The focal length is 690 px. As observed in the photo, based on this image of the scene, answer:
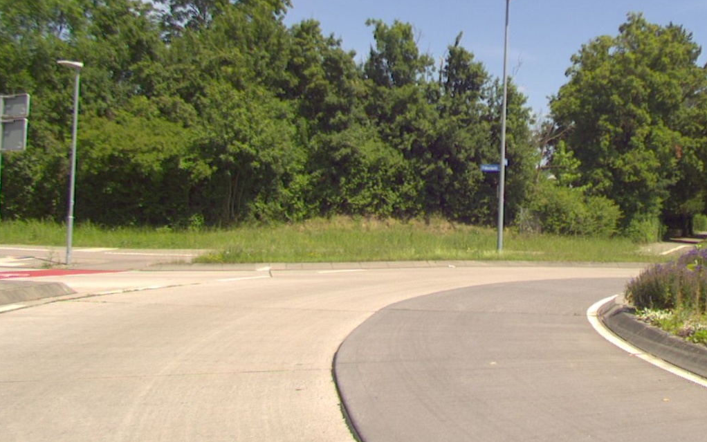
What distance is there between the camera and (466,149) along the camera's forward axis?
3155 centimetres

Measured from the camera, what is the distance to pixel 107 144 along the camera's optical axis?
28.7m

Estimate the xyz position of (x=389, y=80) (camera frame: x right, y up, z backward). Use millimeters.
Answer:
(1791, 6752, -33991)

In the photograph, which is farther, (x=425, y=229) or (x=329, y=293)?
(x=425, y=229)

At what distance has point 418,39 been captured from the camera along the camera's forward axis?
33.6 m

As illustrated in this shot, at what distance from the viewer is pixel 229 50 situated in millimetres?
33904

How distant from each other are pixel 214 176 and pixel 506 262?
14.6 m

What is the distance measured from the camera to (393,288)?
1314 centimetres

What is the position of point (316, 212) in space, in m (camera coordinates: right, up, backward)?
(-1.56, 0.38, -31.18)

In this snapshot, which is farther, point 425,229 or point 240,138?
point 425,229

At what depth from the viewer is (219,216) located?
101 feet

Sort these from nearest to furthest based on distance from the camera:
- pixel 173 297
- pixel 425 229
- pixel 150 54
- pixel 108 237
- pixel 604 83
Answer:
pixel 173 297 < pixel 108 237 < pixel 425 229 < pixel 150 54 < pixel 604 83

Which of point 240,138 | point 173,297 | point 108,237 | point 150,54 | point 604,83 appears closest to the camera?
point 173,297

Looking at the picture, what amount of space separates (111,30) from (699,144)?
36.6 m

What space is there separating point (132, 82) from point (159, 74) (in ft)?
4.43

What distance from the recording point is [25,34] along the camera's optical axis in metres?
32.2

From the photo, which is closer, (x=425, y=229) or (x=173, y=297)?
(x=173, y=297)

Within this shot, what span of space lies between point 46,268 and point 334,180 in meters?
15.6

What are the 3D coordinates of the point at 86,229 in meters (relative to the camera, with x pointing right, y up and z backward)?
(-9.89, -0.27, -27.78)

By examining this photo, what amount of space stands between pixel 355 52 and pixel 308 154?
5838 millimetres

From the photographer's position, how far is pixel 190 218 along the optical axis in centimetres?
2990

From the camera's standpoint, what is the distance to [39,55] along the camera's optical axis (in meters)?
32.4

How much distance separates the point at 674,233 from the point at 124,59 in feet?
159
